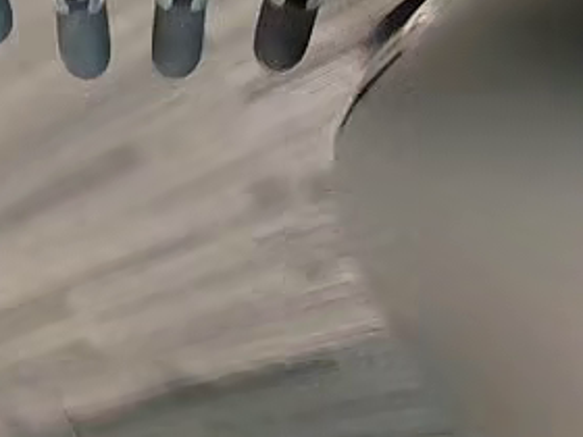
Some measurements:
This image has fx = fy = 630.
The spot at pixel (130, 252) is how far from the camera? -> 69.6 cm
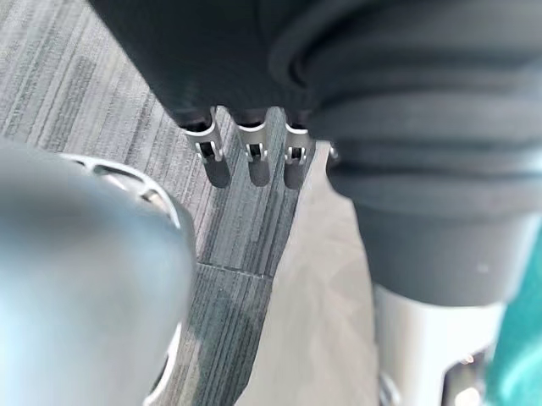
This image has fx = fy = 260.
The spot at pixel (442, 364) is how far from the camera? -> 6.5 cm
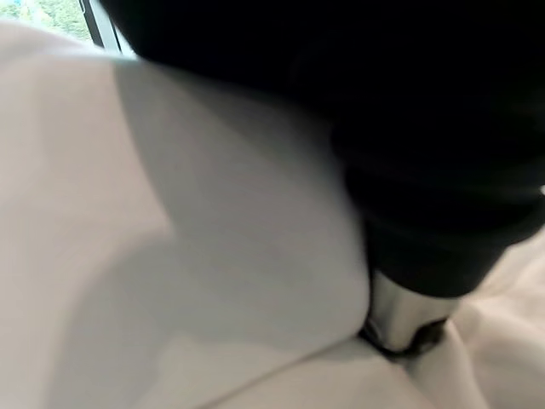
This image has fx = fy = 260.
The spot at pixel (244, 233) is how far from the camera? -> 8.7 cm
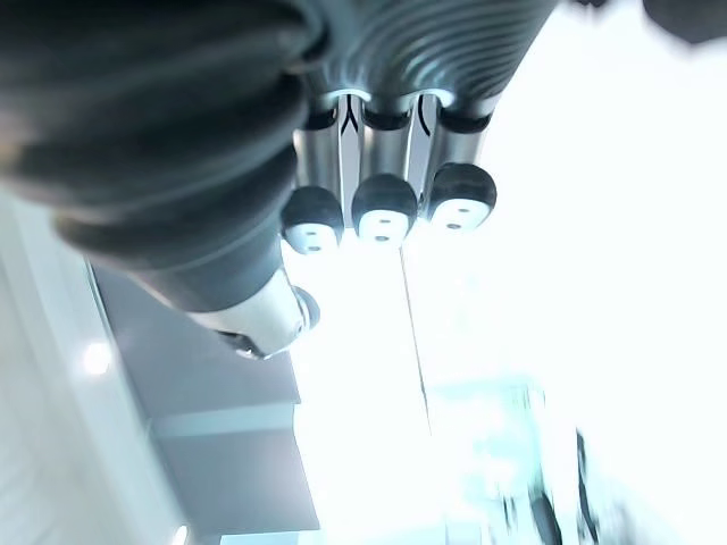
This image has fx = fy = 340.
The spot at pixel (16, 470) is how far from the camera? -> 156.9 cm
